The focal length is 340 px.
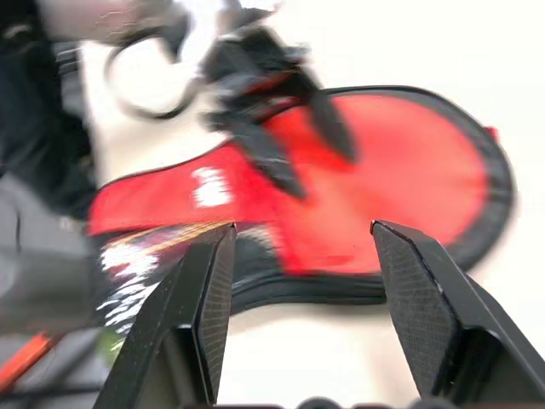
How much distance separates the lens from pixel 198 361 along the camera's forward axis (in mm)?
64

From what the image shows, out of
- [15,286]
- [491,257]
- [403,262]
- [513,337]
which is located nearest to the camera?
[513,337]

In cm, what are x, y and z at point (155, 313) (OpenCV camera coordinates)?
(-2.1, 2.1, 6.3)

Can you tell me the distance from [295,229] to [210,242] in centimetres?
13.3

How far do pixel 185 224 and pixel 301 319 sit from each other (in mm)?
97

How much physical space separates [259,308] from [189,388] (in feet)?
0.48

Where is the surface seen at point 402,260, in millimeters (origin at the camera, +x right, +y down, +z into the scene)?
(33, 14, 82)

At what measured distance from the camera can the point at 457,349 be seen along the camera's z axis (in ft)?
0.20

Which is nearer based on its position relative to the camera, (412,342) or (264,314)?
(412,342)

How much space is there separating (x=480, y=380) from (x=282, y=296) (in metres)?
0.14

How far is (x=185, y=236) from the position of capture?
0.731ft

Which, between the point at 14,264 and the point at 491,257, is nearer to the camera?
the point at 491,257

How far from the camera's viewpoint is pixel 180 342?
0.202 feet

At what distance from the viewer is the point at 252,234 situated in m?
0.21

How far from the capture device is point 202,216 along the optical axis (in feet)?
0.74

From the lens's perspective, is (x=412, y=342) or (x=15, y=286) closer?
(x=412, y=342)

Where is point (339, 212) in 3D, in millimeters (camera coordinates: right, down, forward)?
(45, 5, 212)

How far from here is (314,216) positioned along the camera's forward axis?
0.697ft

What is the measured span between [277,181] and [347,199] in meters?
0.05

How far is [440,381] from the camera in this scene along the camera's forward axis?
0.07 m

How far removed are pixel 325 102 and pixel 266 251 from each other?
0.11 m

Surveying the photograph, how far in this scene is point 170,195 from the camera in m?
0.24

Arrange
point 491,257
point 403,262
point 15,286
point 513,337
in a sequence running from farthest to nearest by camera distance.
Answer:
point 15,286 → point 491,257 → point 403,262 → point 513,337
